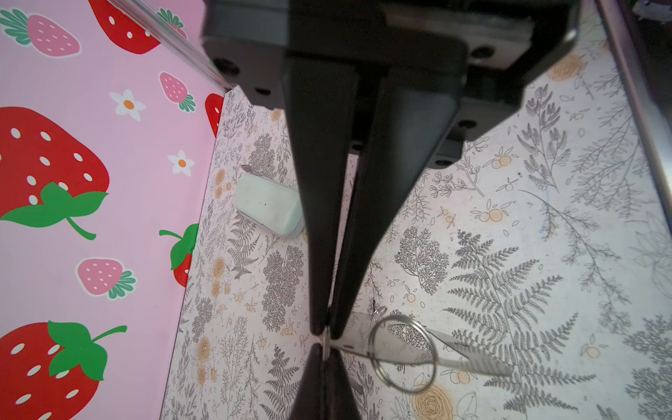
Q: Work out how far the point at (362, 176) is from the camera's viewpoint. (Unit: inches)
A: 2.6
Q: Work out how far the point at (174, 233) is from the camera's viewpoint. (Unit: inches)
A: 22.5
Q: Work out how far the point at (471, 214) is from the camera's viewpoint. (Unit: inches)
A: 10.2
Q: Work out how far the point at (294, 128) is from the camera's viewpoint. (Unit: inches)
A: 2.5
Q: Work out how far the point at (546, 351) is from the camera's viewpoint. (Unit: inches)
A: 8.0
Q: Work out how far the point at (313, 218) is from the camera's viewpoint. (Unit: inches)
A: 2.8
